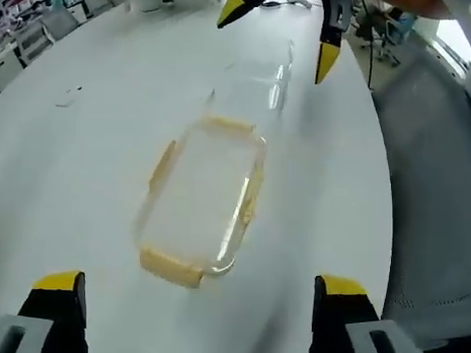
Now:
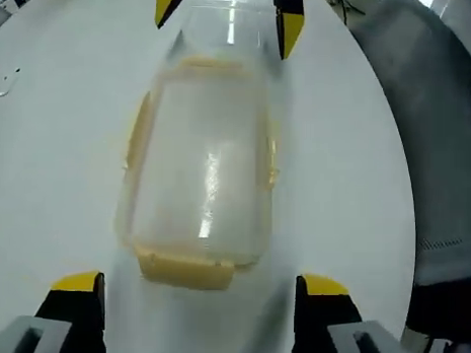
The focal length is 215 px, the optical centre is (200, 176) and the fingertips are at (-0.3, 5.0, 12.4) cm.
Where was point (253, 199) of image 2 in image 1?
[233, 228]
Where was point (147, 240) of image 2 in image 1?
[149, 242]
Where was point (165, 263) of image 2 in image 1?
[156, 258]
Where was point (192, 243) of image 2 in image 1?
[178, 249]
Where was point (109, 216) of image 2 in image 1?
[128, 221]
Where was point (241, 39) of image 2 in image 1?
[258, 105]
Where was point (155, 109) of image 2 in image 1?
[178, 152]
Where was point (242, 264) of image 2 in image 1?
[208, 271]
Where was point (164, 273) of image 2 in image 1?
[153, 266]
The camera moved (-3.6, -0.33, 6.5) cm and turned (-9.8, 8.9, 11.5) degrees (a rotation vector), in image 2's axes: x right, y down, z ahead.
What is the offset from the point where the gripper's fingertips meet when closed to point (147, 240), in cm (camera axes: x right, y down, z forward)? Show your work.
Match in image 1: (149, 242)
Lens distortion: small
Without the rotation = (149, 242) rotated by (9.8, -8.9, -11.5) degrees = (126, 218)
Parallax in y = 218 - 240 = -22 px
Pixels from centre = 218 - 176 = 42 px
Depth = (focal length * move down - pixels from centre * move ahead) / parallax = (215 * (-0.33) - 42 * 6.5) / (-22) = (-70.95 - 273) / (-22) = -343.95 / (-22) = 15.6 cm
Right of the camera ≈ -4.1 cm
Down from the camera ≈ 4.9 cm
Offset = (right, down, depth) - fingertips = (-4.1, 4.9, 15.6) - (-0.3, 5.0, 12.4) = (-3.8, -0.1, 3.2) cm
If I closed now, would that point be between the fingertips? no
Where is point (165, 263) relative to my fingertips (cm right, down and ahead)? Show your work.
Match in image 1: (156, 258)
Lens distortion: small
Without the rotation = (156, 258) rotated by (9.8, -8.9, -11.5) degrees = (137, 231)
Parallax in y = 231 - 263 = -32 px
Pixels from centre = 231 - 176 = 55 px
Depth = (focal length * move down - pixels from centre * move ahead) / parallax = (215 * (-0.33) - 55 * 6.5) / (-32) = (-70.95 - 357.5) / (-32) = -428.45 / (-32) = 13.4 cm
Right of the camera ≈ -2.4 cm
Down from the camera ≈ 5.7 cm
Offset = (right, down, depth) - fingertips = (-2.4, 5.7, 13.4) - (-0.3, 5.0, 12.4) = (-2.1, 0.7, 1.0) cm
If I closed now, would that point be between the fingertips? maybe
